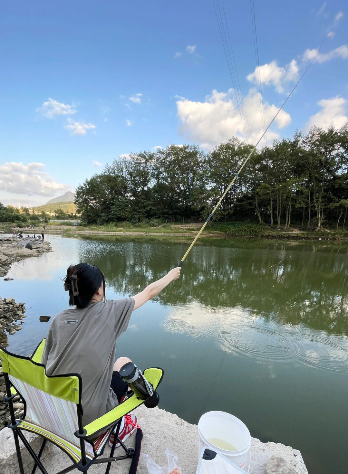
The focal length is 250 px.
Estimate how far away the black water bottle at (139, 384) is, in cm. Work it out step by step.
Edge pixels: (123, 365), (156, 405)
Real size ≈ 26.9 cm
Size in the image = √((156 − 123)² + (405 − 365)²) = 52 px
Distance from the camera = focal length × real size / size in the image = 250 × 26.9 / 52 = 129.3 cm
